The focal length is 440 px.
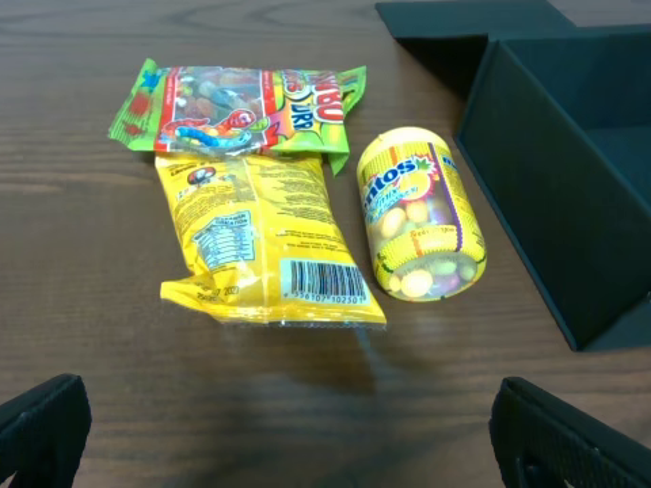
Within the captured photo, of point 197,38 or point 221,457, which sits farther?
point 197,38

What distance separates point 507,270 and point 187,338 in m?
0.189

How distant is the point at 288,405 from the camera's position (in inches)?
8.21

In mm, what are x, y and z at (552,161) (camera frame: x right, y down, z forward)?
(121, -44, 246)

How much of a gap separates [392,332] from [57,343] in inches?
6.91

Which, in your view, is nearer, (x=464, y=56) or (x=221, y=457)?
(x=221, y=457)

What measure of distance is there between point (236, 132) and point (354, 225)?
0.102 m

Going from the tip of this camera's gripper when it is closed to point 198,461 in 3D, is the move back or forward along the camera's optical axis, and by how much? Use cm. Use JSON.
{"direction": "forward", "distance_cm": 9.5}

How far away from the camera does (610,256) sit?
21.5 centimetres

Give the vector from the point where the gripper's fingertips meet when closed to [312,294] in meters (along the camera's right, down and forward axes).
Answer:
(0.003, -0.011, 0.107)

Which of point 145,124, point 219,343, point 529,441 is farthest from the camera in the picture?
point 145,124

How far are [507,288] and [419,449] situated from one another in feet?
0.362

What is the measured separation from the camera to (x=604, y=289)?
221 mm

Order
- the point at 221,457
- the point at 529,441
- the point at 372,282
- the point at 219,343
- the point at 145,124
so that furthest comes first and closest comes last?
the point at 145,124
the point at 372,282
the point at 219,343
the point at 221,457
the point at 529,441

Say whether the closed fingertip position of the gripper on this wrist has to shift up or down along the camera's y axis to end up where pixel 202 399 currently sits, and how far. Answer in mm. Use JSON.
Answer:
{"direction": "down", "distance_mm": 41}

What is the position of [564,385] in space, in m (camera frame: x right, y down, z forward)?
(0.118, 0.070, 0.228)

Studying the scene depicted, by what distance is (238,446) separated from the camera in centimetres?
19.5

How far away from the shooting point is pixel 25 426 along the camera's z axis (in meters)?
0.070

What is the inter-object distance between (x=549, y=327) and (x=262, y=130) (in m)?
0.209

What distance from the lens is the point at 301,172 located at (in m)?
0.258

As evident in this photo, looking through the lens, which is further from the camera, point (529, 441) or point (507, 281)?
point (507, 281)

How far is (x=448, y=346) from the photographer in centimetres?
23.6

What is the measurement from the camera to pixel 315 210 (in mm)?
232

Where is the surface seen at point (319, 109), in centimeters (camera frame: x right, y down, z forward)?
(-0.5, -9.2, 30.1)

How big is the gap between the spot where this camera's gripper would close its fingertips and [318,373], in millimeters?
129

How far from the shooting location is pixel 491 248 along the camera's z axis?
281 mm

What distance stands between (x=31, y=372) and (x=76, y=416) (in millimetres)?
154
